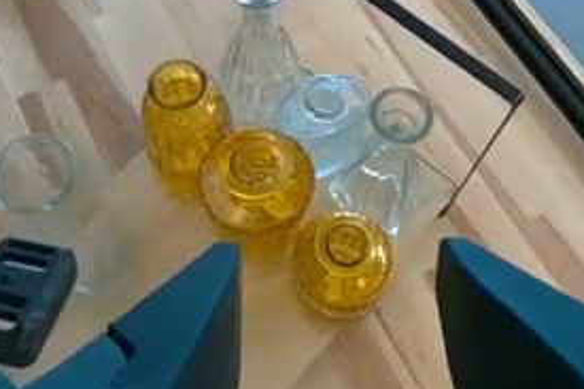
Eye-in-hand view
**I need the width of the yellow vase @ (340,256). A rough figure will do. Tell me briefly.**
Just about 6 centimetres.

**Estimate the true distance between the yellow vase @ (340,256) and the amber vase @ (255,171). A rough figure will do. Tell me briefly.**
I'd say 7 centimetres.

